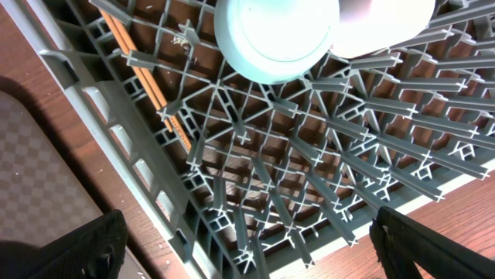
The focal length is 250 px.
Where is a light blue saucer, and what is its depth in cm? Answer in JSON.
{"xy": [275, 35], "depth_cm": 20.9}
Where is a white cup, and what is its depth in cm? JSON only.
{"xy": [387, 15], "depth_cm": 20.3}
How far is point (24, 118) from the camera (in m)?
0.290
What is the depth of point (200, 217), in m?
0.319
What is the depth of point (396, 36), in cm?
21.1
